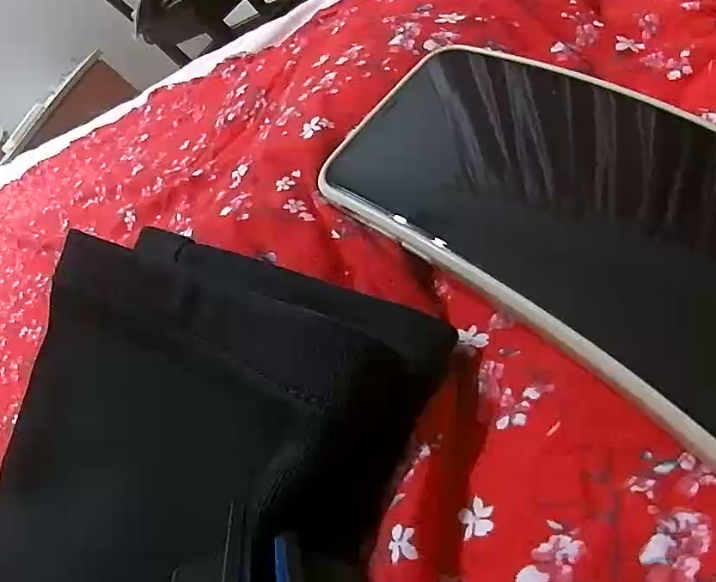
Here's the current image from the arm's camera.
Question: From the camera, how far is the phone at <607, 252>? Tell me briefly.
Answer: Relative to the camera, the phone at <607, 252> sits at a depth of 11.0 cm.

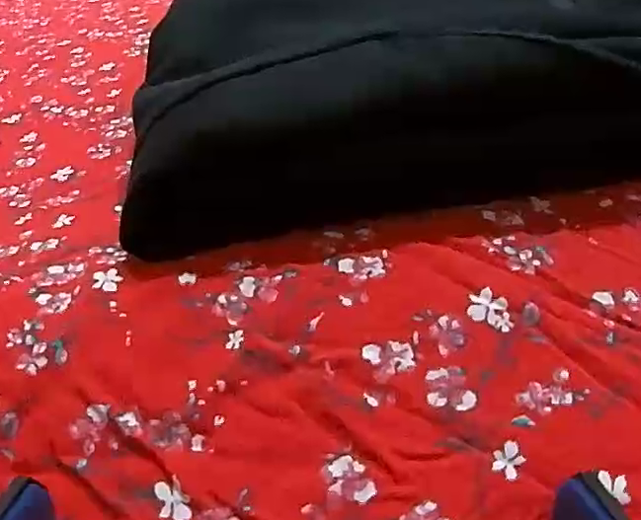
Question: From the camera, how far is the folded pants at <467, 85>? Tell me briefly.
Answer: Relative to the camera, the folded pants at <467, 85> sits at a depth of 16.5 cm.

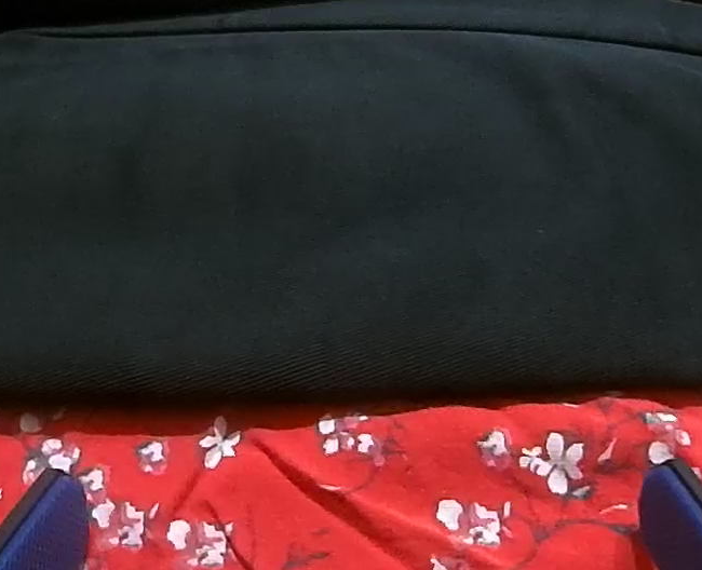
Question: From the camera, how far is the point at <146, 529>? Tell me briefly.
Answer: Relative to the camera, the point at <146, 529> sits at a depth of 11.1 cm.

